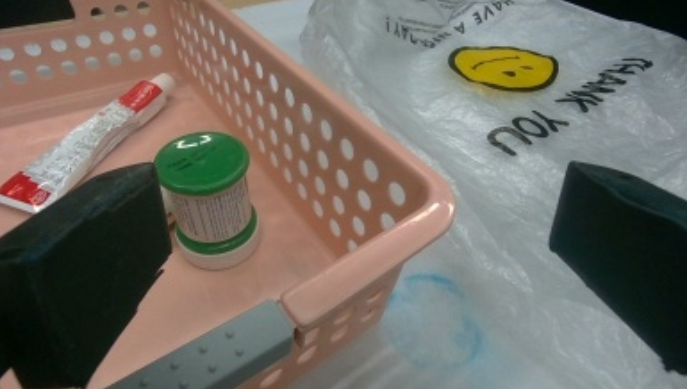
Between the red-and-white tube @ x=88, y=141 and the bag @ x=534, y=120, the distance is 31.4 cm.
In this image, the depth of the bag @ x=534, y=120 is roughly 30.6 cm.
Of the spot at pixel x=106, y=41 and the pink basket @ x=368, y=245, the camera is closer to the pink basket @ x=368, y=245.
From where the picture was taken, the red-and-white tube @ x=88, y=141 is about 23.0 cm away.
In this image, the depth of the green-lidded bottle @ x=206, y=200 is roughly 16.0 cm.
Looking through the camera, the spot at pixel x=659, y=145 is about 29.5 cm away.
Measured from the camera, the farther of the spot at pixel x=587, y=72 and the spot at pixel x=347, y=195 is the spot at pixel x=587, y=72.
